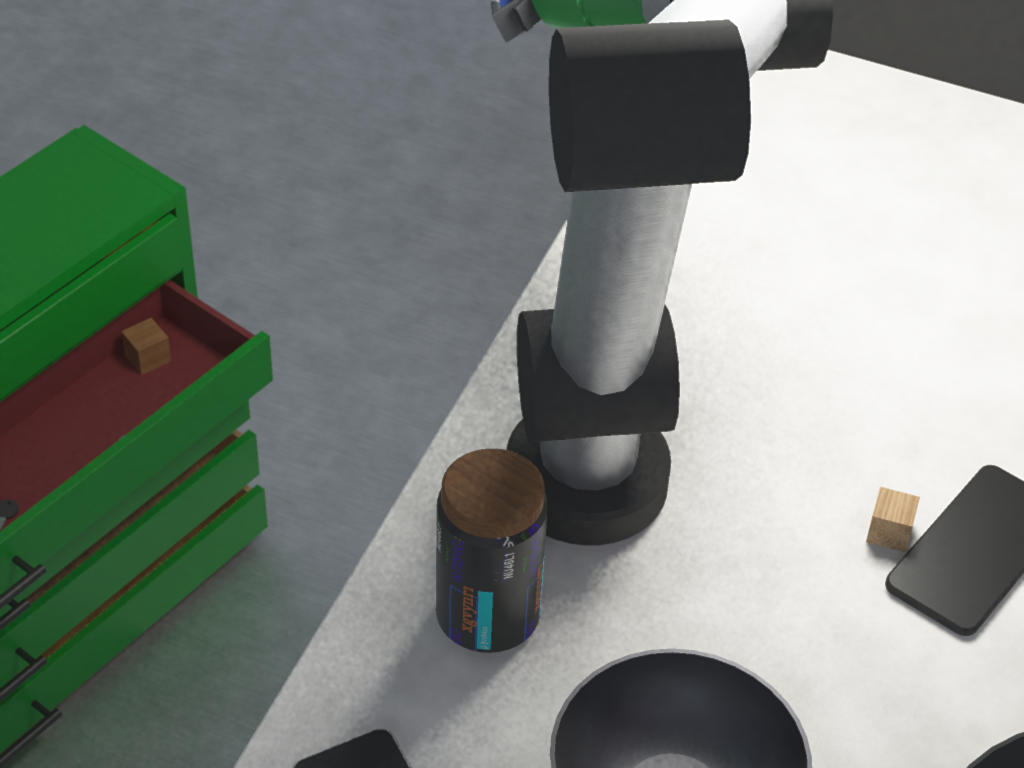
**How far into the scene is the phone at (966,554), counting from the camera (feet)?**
4.8 feet

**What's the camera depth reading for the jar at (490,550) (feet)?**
4.3 feet

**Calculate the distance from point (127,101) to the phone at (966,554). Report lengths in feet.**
6.3 feet

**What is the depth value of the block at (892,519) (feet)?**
4.7 feet

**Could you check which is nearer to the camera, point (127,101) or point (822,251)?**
Point (822,251)

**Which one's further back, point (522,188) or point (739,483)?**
Point (522,188)

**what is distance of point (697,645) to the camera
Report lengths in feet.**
4.6 feet

